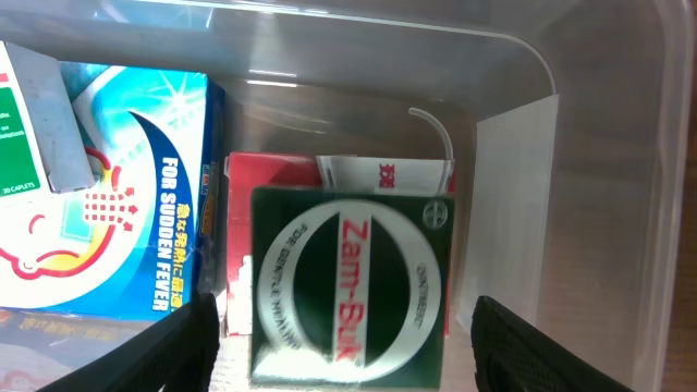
- what is distance of the spot at (680, 81) to the camera
(Unit: inches) Use a full sentence.
- The spot at (680, 81) lies at roughly 6.9 inches from the camera.
- The spot at (380, 166) is how far from the camera (inches)? Use a full sentence.
- In this image, the depth of the spot at (380, 166) is roughly 4.7 inches.
- Which is farther out, the spot at (266, 160) or the spot at (479, 291)? Use a full sentence.
- In this photo, of the spot at (266, 160) and the spot at (479, 291), the more distant one is the spot at (479, 291).
- Where along the depth axis is the spot at (412, 26), counting from the camera (inches)? Use a full sentence.
- Measured from the camera, the spot at (412, 26) is 4.2 inches away.
- What's the camera depth reading for the spot at (584, 159) (inches)? Use a full sentence.
- Looking through the camera, the spot at (584, 159) is about 6.9 inches away.
- camera to the spot at (406, 293) distance pls
(Unit: inches) Use a full sentence.
- The distance from the camera to the spot at (406, 293) is 4.3 inches.
